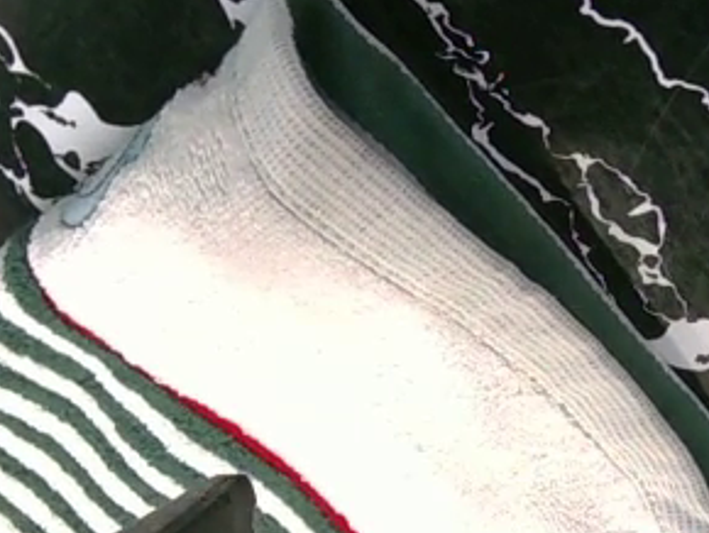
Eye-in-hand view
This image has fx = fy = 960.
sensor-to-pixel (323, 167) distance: 0.173m
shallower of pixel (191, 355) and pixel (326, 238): pixel (326, 238)
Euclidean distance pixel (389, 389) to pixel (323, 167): 0.062m
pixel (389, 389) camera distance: 0.213m
